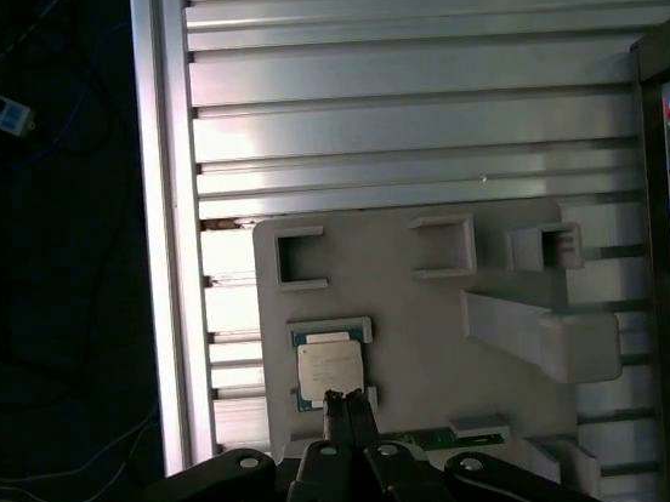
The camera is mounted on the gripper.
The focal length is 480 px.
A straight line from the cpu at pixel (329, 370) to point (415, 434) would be 3.1 inches long.
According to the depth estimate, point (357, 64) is 13.5 inches from the camera.
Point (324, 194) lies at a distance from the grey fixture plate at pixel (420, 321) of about 4.4 inches.
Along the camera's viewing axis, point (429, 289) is 13.3 inches out.
